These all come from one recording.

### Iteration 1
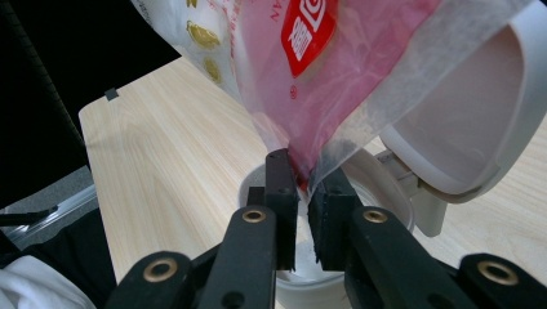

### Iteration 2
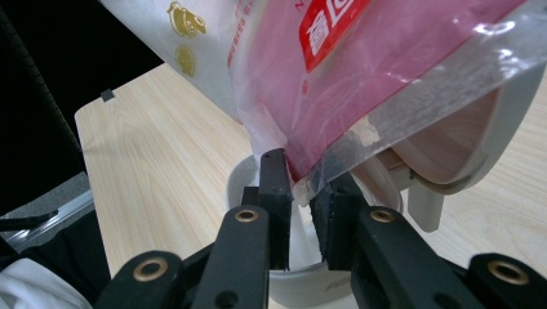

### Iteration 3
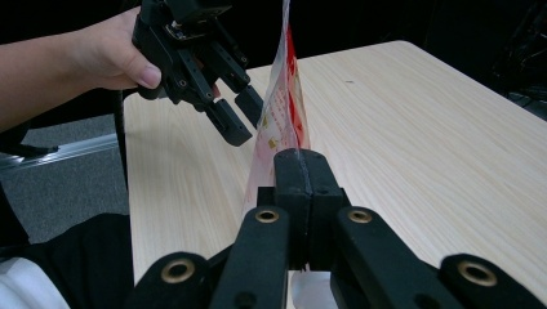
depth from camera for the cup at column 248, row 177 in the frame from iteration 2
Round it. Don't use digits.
Six inches
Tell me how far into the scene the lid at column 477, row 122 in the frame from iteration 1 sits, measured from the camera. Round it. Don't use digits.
Four inches
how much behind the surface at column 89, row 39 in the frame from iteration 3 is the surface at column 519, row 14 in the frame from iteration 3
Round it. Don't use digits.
Thirty-six inches
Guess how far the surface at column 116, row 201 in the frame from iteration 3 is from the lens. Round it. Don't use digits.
Forty-one inches
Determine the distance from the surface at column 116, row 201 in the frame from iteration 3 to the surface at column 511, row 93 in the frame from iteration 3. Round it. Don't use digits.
Seventy-seven inches
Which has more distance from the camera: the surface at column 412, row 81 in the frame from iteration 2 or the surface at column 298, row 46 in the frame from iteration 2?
The surface at column 298, row 46 in the frame from iteration 2
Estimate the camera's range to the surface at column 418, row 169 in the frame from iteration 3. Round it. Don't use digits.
Fourteen inches
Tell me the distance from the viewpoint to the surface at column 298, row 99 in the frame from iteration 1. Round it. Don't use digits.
Four inches
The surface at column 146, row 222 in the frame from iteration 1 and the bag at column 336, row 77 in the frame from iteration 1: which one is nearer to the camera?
The bag at column 336, row 77 in the frame from iteration 1
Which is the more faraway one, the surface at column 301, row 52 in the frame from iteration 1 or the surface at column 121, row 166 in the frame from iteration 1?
The surface at column 121, row 166 in the frame from iteration 1
